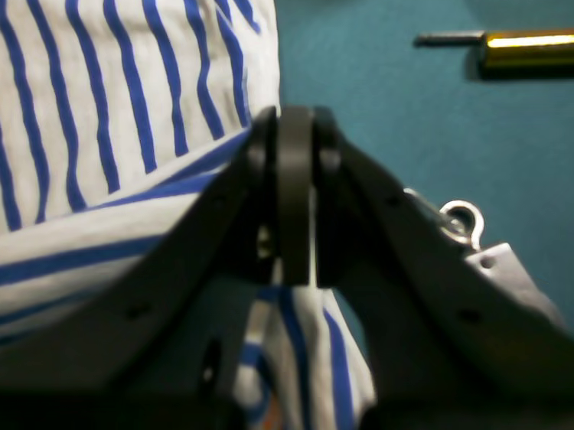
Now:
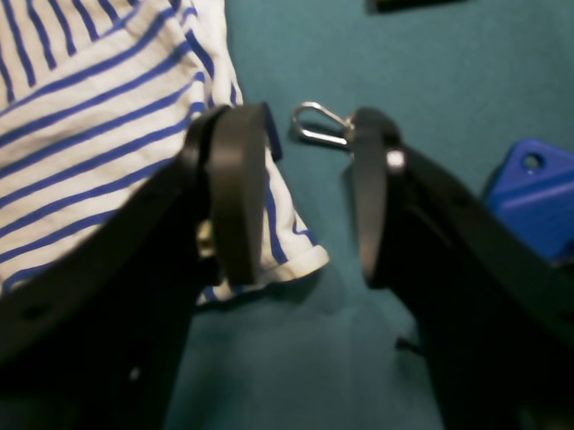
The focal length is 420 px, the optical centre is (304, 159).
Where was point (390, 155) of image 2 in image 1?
moved
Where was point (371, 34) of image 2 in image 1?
[471, 104]
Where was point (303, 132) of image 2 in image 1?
hidden
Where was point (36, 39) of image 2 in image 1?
[5, 59]
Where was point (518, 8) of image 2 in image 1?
out of view
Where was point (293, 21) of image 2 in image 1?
[371, 77]
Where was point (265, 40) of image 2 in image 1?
[333, 97]
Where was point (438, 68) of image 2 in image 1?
[555, 156]
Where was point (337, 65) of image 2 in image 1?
[427, 139]
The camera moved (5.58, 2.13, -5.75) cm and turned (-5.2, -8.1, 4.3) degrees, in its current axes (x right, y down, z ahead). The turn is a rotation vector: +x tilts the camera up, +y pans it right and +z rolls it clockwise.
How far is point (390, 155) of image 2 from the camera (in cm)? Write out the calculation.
Match in image 1: it moved, so can't triangulate
Depth by eye ≈ 9.0 cm
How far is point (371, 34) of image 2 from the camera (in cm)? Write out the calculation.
Match in image 1: (471, 104)
Lens distortion: small
Corrected for the turn = (471, 104) rotated by (5.2, 8.1, -4.3) degrees = (542, 43)
Parallax in x = 542 − 371 = 171 px
Pixels from centre = 542 − 304 = 238 px
Depth = (focal length × move right − pixels from centre × move ahead) / parallax = (420 × 5.58 − 238 × (-5.75)) / 171 = (2343.6 − (-1368.5)) / 171 = 3712.1 / 171 = 21.7 cm
